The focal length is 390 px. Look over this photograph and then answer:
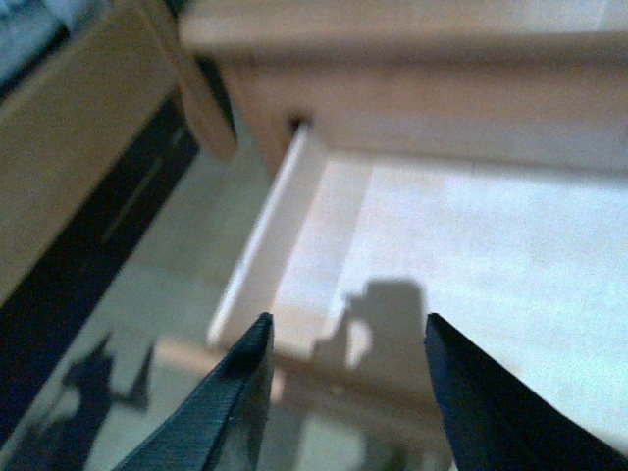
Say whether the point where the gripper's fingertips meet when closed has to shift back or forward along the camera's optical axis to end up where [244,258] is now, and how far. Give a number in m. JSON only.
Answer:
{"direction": "forward", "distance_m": 0.203}

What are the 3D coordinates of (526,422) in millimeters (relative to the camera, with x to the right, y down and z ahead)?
(35, 30, 65)

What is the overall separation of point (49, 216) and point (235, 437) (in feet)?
1.958

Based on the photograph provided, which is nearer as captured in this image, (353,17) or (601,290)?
(353,17)

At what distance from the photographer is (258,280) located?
0.319 metres

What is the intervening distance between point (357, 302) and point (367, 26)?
0.218m

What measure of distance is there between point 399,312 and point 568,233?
6.40 inches

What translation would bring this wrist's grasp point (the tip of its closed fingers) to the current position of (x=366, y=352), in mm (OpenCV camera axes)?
(35, 71, 224)

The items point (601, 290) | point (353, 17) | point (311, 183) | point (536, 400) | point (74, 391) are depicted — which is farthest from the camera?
point (74, 391)

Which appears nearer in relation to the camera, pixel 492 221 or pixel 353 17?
pixel 353 17

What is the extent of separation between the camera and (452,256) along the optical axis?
1.158ft

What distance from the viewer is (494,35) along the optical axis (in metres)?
0.222

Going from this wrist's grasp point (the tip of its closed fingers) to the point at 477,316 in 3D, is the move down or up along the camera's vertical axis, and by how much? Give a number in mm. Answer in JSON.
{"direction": "down", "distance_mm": 40}

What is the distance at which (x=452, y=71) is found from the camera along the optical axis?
0.854 ft

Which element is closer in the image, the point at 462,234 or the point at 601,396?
the point at 601,396

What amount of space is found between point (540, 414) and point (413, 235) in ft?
1.027

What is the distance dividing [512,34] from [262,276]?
23.9 cm

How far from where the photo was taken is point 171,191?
901 mm

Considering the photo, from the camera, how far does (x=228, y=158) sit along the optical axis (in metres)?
0.934

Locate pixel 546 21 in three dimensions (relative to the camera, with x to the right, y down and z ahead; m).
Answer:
(0.125, -0.118, 0.208)

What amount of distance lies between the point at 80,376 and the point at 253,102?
0.624 m

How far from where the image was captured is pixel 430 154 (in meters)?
0.353

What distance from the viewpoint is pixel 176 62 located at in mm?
724

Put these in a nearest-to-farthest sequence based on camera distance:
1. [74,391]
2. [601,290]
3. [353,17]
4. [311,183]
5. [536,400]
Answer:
[536,400] → [353,17] → [601,290] → [311,183] → [74,391]

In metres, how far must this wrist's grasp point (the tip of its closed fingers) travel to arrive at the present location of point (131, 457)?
0.056

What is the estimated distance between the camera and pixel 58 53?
0.538 metres

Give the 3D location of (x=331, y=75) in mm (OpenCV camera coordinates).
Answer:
(13, -126, 297)
